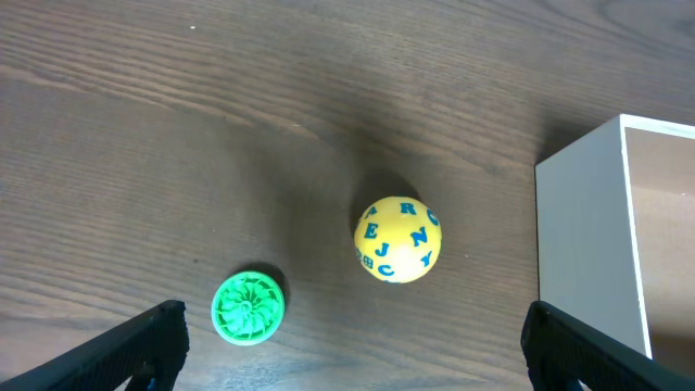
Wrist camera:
Operator: Tell me how far the end effector's fingertips are from the yellow ball. Report lengths in centimeters. Roughly is fine. Spell it out.
Robot: fifteen centimetres
Operator: How much reach is still needed along the approach axis to get level with the green disc, in centimeters? Roughly is fine. Spell it out.
Robot: twelve centimetres
Operator: sideways move needed to align with the green disc, in centimeters? Roughly is fine. Spell it out.
Robot: seven centimetres left
